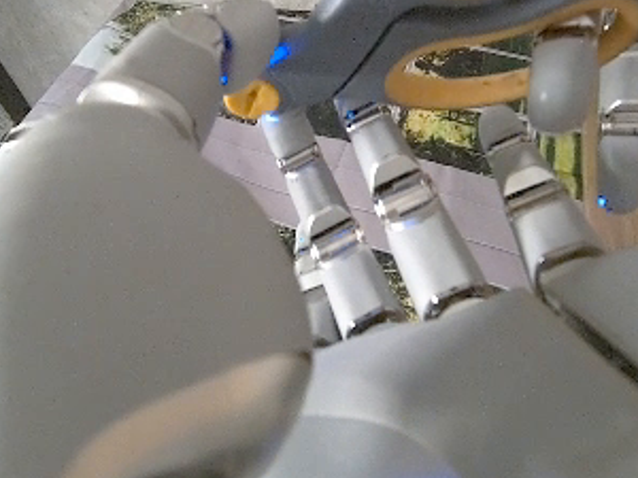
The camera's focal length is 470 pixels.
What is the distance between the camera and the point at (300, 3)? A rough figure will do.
95 centimeters
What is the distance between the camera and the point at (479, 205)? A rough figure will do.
64 centimeters
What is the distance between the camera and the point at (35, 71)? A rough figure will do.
139 centimeters
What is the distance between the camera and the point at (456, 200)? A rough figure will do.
64 centimeters
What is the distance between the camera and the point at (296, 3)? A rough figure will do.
95 centimeters
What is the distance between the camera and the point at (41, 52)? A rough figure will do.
132 centimeters
